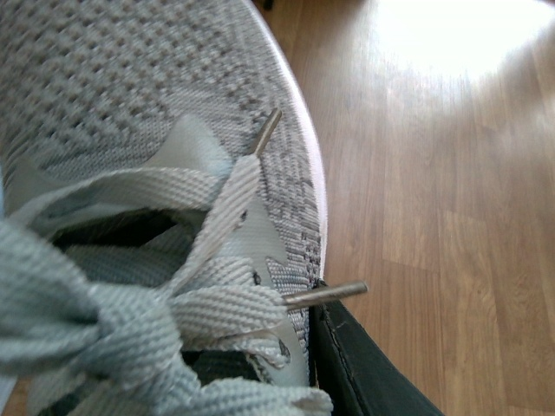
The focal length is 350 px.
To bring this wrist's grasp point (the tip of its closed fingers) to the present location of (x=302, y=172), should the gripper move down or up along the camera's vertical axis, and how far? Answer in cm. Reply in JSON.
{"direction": "up", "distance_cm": 3.3}

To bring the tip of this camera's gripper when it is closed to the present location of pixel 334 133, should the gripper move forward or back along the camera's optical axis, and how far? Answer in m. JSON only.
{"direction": "forward", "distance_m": 0.538}

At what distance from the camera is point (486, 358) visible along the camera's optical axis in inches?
22.09

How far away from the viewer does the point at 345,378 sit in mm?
66

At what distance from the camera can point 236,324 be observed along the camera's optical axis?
0.065 m

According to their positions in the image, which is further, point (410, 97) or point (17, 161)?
point (410, 97)

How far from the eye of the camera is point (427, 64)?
80.8 centimetres

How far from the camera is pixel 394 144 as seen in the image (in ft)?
2.221

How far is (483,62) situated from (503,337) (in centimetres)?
68.5

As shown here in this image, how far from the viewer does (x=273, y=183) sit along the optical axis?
87 mm

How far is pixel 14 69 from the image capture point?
8.8cm

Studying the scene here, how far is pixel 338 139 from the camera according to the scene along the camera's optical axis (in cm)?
63.6

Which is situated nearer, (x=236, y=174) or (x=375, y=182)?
(x=236, y=174)

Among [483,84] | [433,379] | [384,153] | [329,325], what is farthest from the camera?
[483,84]

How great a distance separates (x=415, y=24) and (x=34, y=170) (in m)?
0.992

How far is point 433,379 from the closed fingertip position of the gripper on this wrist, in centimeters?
53.1

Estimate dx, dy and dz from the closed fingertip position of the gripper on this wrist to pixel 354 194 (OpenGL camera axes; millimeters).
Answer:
(126, 53, -504)

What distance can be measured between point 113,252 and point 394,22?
95.5cm

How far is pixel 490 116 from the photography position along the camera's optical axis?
2.660 feet

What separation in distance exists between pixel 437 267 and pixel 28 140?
2.069 ft

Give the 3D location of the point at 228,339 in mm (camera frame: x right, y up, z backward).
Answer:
(-9, -24, -65)

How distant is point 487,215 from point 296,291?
0.734 metres

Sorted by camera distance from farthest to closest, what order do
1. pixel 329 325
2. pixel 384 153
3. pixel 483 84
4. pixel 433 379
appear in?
pixel 483 84
pixel 384 153
pixel 433 379
pixel 329 325

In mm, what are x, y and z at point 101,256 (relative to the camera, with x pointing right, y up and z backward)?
(-37, -9, -72)

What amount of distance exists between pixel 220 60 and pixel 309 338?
0.250 feet

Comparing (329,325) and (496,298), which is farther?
(496,298)

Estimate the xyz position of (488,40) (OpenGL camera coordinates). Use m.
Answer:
(0.571, 0.465, -0.925)
